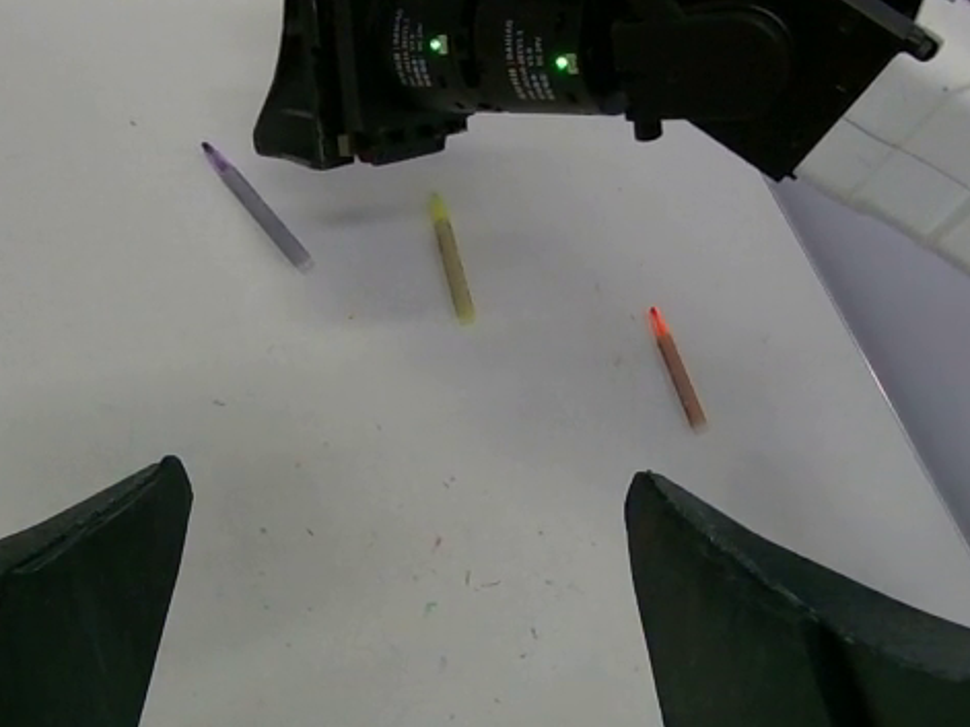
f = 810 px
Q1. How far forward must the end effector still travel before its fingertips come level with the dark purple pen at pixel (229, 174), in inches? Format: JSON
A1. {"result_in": 13.7}

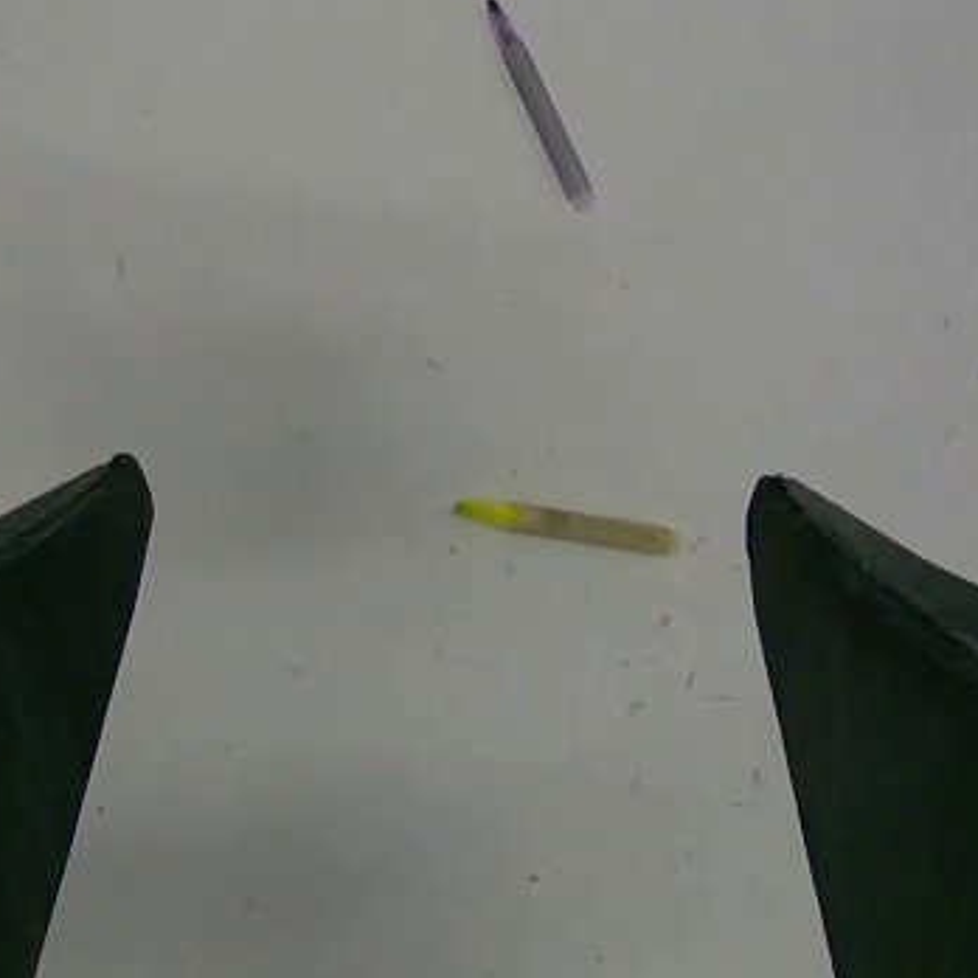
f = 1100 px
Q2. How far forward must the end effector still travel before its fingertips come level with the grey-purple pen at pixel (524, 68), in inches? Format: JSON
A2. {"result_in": 13.6}

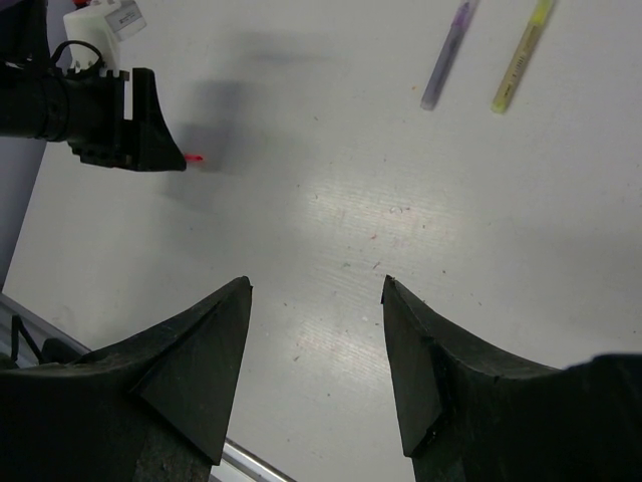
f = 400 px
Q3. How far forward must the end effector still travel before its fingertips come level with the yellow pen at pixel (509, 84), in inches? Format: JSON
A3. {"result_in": 9.5}

